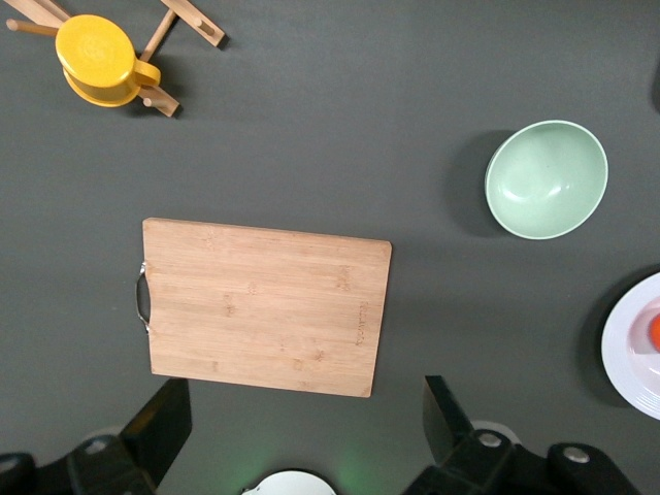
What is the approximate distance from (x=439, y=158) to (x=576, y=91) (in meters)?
0.17

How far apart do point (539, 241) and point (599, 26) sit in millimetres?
254

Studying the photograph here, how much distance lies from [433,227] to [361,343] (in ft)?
0.62

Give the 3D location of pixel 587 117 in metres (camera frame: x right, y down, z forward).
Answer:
(0.305, -0.162, 0.475)

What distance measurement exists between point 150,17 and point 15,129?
0.23 metres

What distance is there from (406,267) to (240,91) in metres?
0.31

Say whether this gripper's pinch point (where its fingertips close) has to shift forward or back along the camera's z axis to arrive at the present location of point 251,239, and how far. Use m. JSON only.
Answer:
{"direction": "forward", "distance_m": 0.363}

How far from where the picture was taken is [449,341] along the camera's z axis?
1.872ft

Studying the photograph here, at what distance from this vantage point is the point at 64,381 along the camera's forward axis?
61.9 cm

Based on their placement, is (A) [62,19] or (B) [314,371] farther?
(B) [314,371]

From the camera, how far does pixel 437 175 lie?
50.4cm

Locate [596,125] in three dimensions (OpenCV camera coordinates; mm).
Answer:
(318, -153, 478)

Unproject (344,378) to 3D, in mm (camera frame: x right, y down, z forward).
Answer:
(17, 186, 584)

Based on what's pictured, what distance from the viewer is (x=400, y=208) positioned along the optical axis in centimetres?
51.9

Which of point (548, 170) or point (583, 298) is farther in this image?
point (583, 298)

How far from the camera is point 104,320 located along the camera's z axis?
1.918 ft

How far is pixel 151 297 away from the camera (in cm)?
55.9

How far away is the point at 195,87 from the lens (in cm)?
48.5

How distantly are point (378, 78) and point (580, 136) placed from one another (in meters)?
0.24

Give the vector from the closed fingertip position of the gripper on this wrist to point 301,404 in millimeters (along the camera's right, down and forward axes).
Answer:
(-38, 172, 447)

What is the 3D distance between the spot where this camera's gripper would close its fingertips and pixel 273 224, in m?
0.39

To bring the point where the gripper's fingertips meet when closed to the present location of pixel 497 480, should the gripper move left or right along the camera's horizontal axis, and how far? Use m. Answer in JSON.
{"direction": "right", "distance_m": 0.048}

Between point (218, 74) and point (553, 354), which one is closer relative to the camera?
point (218, 74)

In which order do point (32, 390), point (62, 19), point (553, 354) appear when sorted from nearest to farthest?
point (62, 19), point (553, 354), point (32, 390)

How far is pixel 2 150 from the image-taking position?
20.37 inches

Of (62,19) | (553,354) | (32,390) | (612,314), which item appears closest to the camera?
(62,19)

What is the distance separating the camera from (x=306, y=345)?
56.9 centimetres
